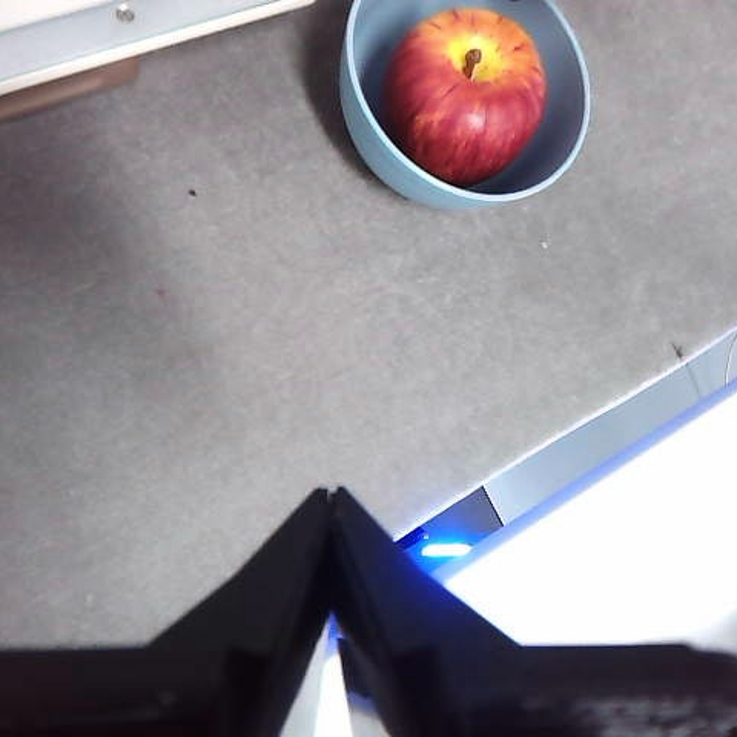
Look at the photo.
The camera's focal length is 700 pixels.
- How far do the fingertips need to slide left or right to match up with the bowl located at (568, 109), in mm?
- 109 millimetres right to line up with the bowl located at (568, 109).
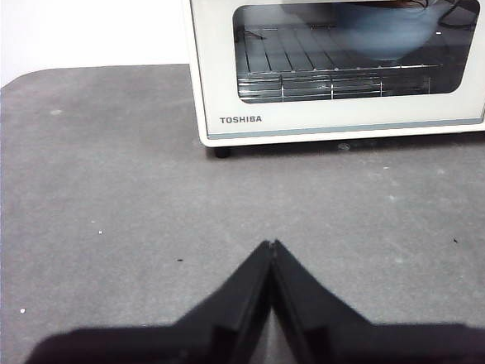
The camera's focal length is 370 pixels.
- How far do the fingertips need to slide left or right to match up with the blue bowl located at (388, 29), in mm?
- 102 millimetres right to line up with the blue bowl located at (388, 29).
